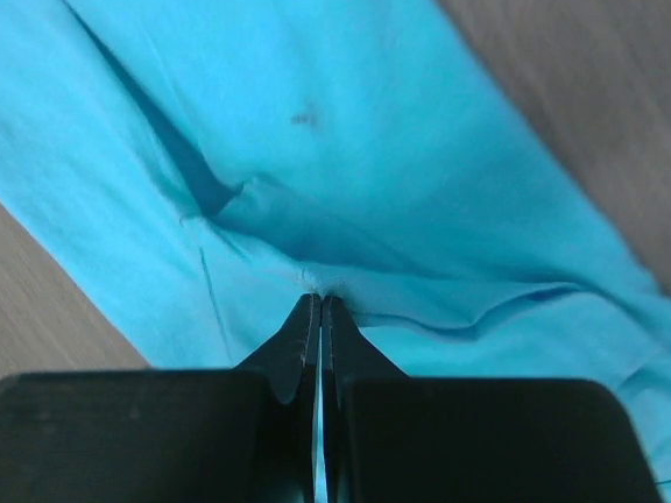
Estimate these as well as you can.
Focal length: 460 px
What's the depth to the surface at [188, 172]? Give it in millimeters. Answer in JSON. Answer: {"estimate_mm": 203}
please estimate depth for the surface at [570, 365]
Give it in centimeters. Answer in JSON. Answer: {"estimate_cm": 19.5}
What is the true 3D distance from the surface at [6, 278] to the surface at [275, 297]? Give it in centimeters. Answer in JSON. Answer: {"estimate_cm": 15.5}
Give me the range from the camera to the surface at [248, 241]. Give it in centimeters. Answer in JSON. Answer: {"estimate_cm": 20.1}
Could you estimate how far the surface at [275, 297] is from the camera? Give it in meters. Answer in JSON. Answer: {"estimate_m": 0.203}
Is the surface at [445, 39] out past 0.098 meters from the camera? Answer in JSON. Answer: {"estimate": true}
